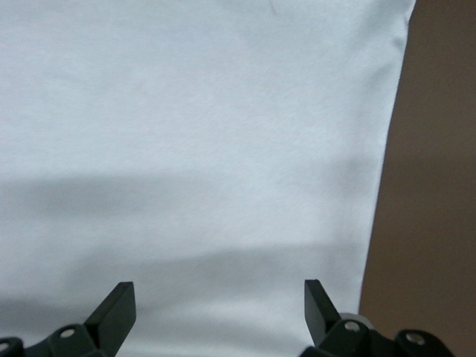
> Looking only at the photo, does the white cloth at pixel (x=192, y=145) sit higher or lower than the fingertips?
higher
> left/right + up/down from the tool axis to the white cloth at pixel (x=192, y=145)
left by 1.0 in and up by 3.1 in
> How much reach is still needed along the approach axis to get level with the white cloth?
about 2.6 in
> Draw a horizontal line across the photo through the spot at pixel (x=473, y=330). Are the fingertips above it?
yes
